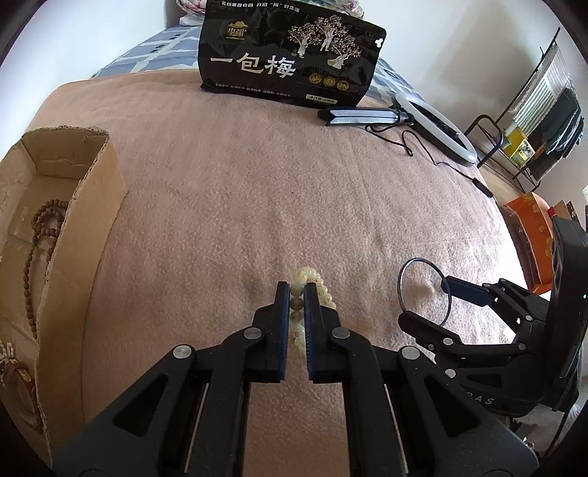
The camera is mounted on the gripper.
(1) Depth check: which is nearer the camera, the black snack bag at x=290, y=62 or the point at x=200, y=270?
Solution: The point at x=200, y=270, I think.
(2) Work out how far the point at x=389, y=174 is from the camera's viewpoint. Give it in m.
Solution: It's roughly 0.267m from the lens.
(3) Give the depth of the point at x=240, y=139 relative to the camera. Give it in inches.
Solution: Depth: 8.8in.
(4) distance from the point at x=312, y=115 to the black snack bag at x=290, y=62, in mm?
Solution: Around 83mm.
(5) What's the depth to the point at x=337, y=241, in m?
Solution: I'd estimate 0.192m.
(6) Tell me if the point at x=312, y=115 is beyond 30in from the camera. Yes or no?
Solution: no
